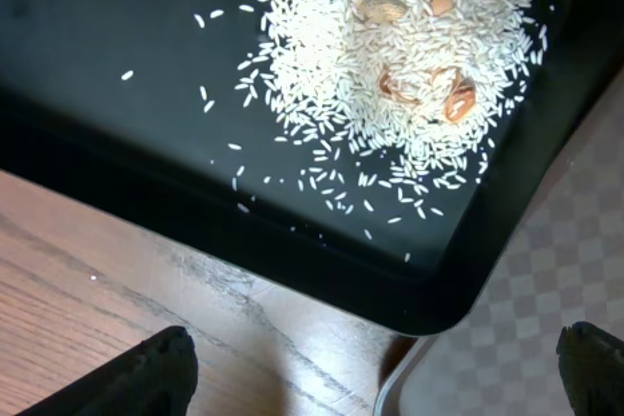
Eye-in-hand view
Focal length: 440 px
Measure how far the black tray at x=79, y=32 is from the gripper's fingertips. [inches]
7.9 inches
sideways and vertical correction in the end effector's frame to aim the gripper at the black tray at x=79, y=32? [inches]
left: 5.3 inches / up: 2.1 inches
